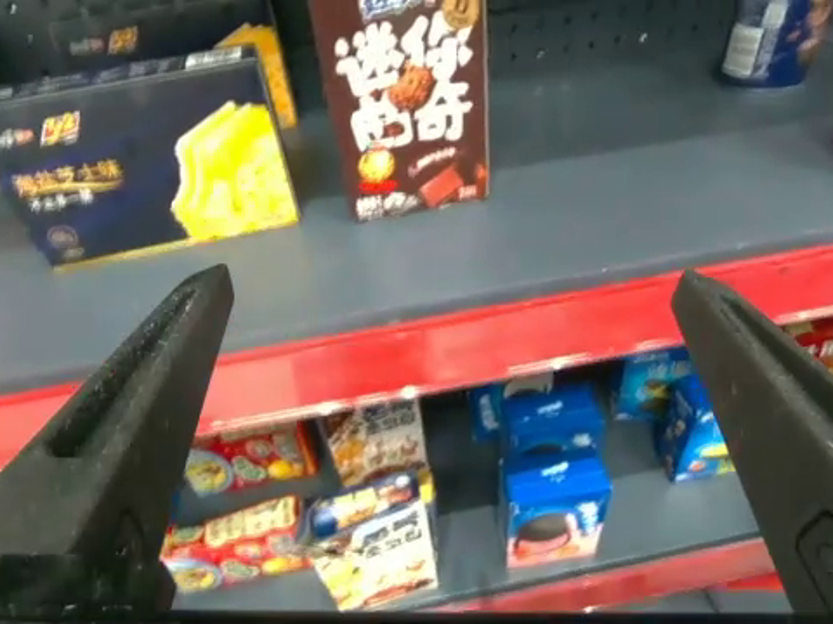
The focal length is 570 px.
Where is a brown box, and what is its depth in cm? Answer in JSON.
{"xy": [401, 45], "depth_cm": 28.9}
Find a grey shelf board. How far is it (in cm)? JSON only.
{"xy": [669, 172], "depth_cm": 37.8}
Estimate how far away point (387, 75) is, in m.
0.298
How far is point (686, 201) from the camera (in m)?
0.353
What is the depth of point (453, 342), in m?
0.295
